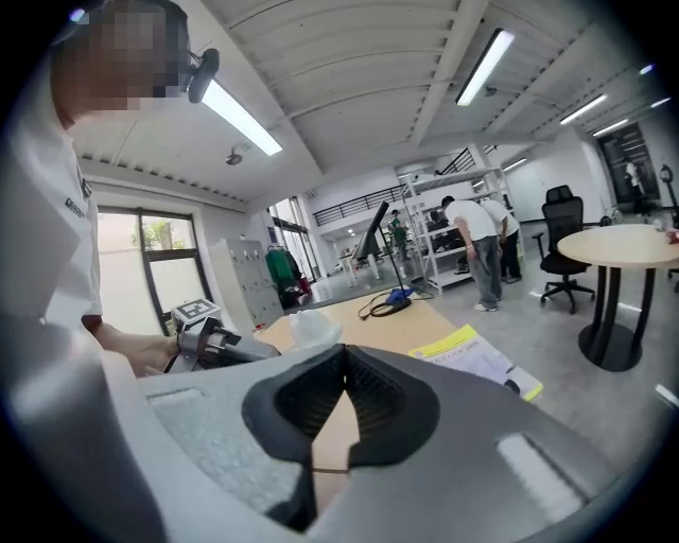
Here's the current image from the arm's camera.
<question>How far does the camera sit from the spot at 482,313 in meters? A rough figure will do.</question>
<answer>1.4</answer>
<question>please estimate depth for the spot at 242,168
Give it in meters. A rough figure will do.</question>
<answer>1.9</answer>
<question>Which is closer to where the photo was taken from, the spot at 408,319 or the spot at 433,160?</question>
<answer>spot at 408,319</answer>
